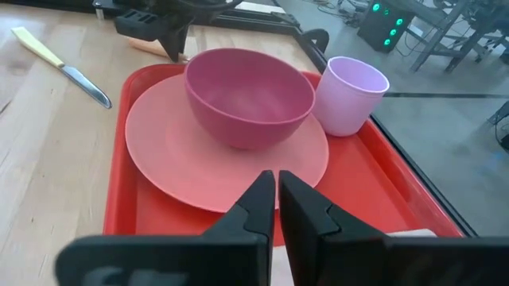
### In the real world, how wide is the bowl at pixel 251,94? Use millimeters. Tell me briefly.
About 144 mm across.

